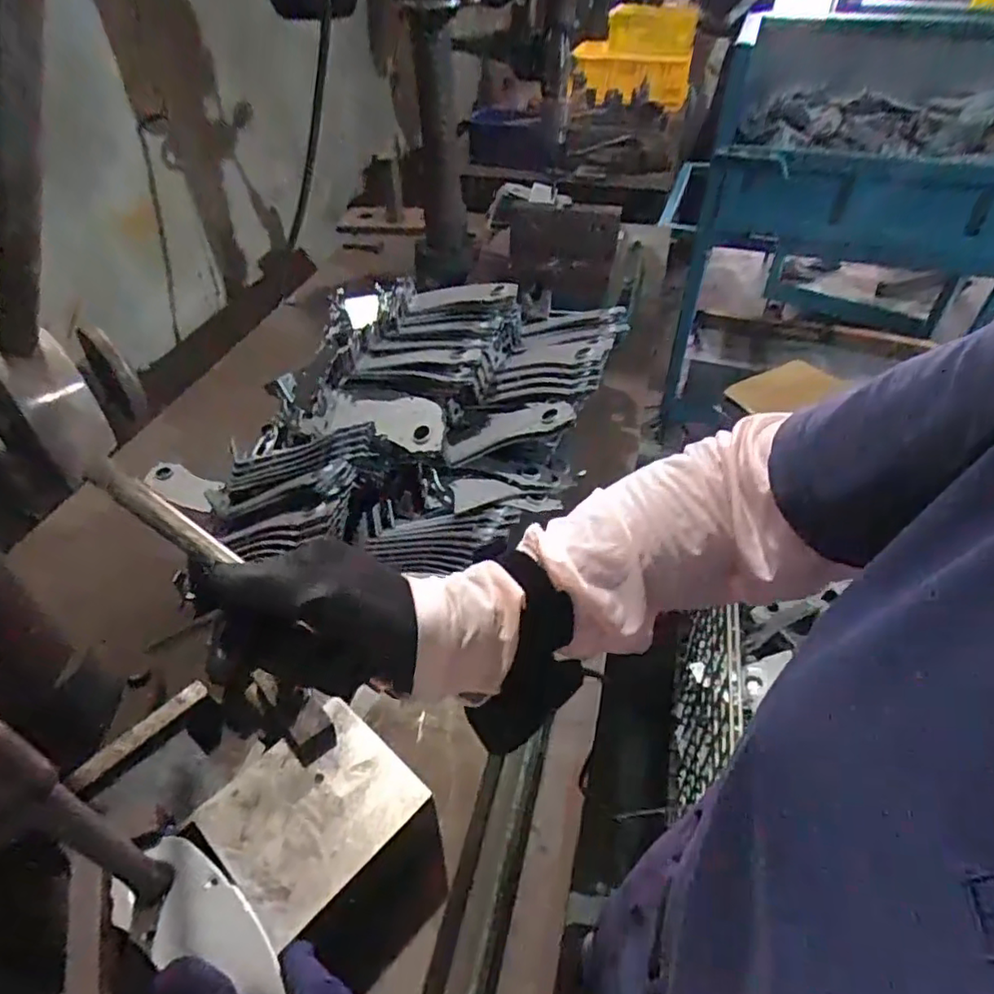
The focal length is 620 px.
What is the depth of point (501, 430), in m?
0.80
